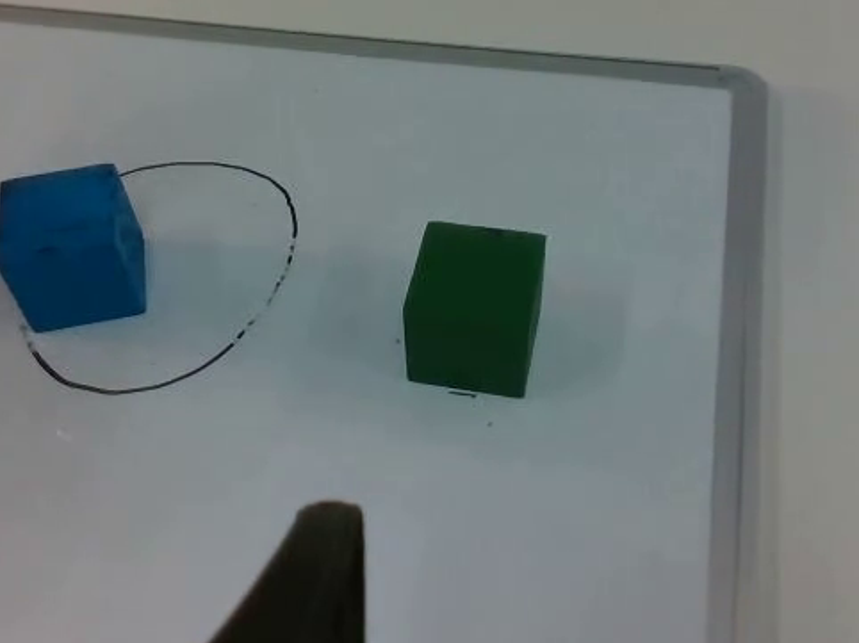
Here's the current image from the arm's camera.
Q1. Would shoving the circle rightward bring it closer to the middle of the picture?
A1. Yes.

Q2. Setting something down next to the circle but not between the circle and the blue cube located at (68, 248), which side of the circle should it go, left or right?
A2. Right.

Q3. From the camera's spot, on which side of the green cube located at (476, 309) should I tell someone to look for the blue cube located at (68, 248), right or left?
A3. Left.

